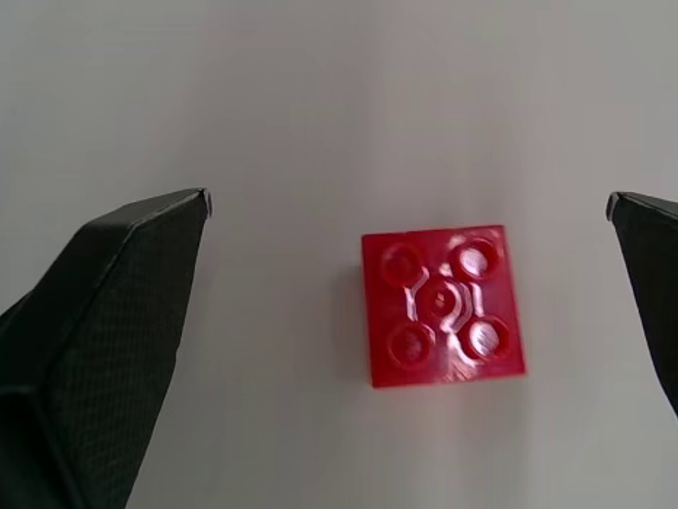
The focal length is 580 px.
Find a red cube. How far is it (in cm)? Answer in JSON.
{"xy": [441, 306], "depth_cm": 11.8}
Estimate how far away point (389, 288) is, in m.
0.119
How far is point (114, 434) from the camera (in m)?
0.065
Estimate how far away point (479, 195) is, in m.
0.160
